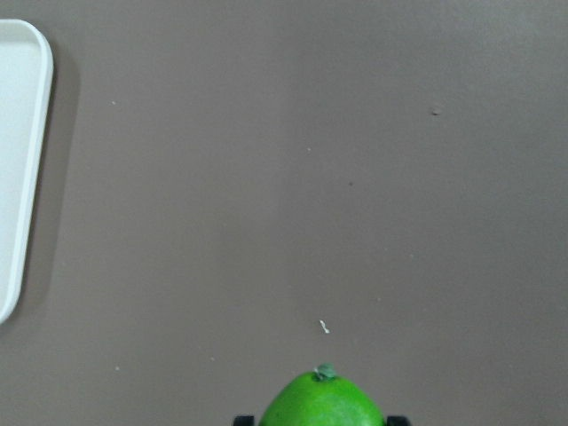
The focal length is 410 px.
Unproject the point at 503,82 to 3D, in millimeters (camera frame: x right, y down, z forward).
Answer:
(116, -69, 217)

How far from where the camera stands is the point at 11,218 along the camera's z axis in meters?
0.292

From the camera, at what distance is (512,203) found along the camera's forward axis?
0.696 ft

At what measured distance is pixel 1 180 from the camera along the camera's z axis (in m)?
0.297

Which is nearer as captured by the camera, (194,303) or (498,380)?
(498,380)

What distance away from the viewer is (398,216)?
0.227 metres

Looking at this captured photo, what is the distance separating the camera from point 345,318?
0.230 meters

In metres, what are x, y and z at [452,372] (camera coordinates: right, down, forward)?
(0.087, 0.084, 0.214)

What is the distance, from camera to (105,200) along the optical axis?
27.5cm

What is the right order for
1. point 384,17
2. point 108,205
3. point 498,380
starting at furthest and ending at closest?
point 108,205 > point 384,17 > point 498,380

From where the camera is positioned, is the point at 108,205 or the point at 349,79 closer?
the point at 349,79

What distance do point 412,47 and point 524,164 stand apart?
8.8 cm

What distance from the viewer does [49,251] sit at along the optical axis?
11.16 inches

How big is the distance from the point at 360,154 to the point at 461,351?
118 mm

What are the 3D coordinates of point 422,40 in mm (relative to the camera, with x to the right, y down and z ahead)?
(77, -96, 229)

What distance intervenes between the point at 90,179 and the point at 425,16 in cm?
23.4

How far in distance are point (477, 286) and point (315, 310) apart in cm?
8.7

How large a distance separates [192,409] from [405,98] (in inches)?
8.77

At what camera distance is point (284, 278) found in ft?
0.789

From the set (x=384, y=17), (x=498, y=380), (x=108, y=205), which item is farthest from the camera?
(x=108, y=205)

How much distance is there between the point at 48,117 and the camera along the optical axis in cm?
29.2

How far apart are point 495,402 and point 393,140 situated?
14.6cm

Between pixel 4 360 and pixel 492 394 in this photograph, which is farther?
pixel 4 360
